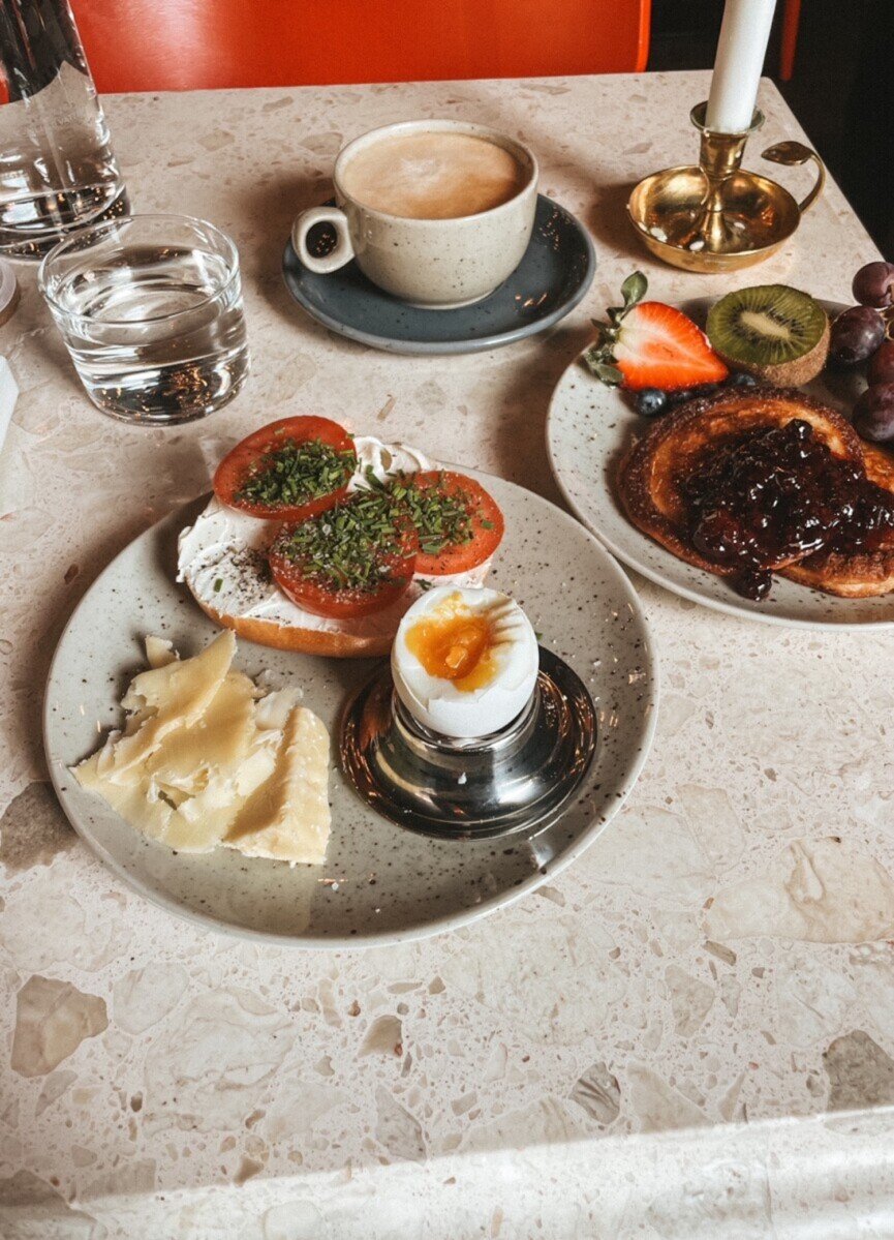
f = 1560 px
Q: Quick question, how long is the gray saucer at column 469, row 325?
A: 5.3in.
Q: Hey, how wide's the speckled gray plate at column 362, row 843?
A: 8.3in.
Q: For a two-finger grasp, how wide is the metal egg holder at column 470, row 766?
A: 3.5in.
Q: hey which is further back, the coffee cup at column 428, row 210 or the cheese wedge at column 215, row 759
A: The coffee cup.
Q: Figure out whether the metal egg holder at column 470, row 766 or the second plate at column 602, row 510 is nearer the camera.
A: The metal egg holder.
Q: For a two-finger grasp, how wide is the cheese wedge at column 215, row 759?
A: 3.2in.
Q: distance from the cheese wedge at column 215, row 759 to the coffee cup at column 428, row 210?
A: 12.2in.
